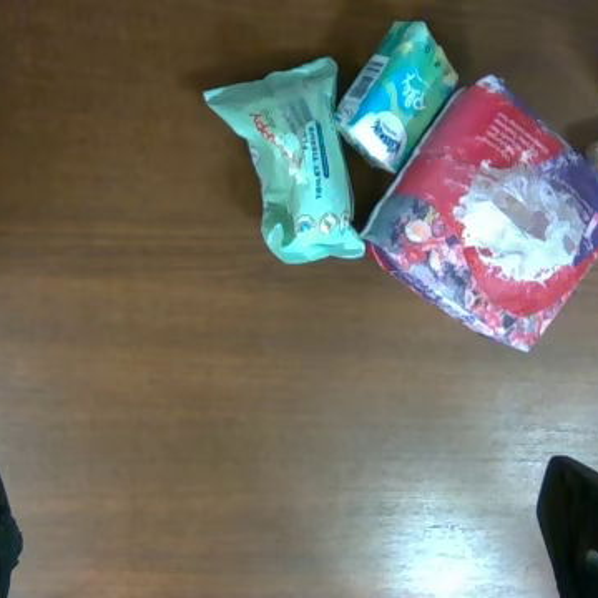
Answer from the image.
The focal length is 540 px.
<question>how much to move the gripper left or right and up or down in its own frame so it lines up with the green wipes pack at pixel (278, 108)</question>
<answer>0.001 m right, then 0.035 m up.</answer>
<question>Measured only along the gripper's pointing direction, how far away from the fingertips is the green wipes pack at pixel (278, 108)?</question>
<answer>0.259 m forward.</answer>
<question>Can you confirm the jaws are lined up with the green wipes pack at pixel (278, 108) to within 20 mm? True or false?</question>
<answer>false</answer>
